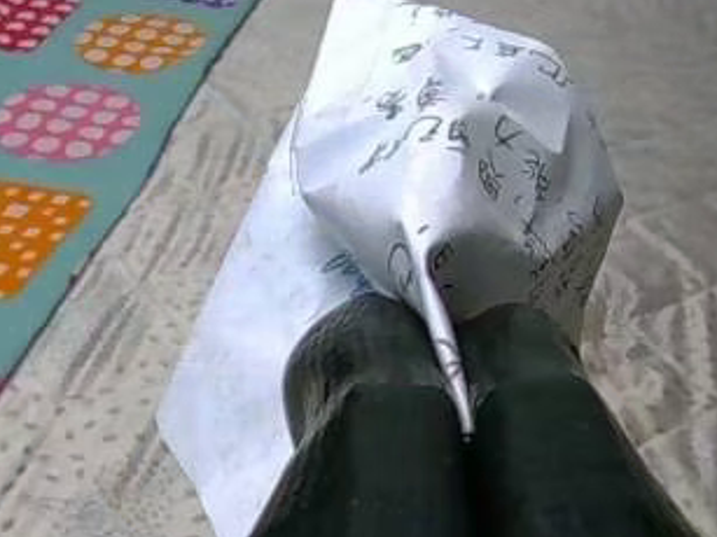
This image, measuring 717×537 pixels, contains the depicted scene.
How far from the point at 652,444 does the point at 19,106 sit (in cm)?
60.4

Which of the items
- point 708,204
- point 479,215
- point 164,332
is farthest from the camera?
point 708,204

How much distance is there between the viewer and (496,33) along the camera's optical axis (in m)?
0.119

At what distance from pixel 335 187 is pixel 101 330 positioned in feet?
1.863

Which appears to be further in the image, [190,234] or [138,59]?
[138,59]

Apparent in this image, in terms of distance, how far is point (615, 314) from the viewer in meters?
0.700

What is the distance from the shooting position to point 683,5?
1.152 m

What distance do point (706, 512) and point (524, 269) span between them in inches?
20.38

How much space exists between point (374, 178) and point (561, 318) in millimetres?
32

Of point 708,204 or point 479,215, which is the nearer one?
point 479,215

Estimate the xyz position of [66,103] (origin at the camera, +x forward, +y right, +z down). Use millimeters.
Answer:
(861, -260, -146)

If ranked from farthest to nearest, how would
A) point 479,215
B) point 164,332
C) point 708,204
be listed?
point 708,204 > point 164,332 > point 479,215

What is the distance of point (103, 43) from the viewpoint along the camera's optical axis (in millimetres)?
953

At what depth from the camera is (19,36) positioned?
945 mm

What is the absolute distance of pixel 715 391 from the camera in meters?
0.644

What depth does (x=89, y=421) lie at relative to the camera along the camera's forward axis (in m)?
0.583

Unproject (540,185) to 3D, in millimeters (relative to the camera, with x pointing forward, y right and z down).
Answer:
(108, 21, -9)

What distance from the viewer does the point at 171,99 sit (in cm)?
88.4

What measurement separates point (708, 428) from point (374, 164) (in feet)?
1.877

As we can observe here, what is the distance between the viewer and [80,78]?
2.948 ft

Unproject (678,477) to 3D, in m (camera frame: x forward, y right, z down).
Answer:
(0.580, 0.196, 0.128)

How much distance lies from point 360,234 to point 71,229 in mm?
662

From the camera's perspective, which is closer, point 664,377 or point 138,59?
point 664,377
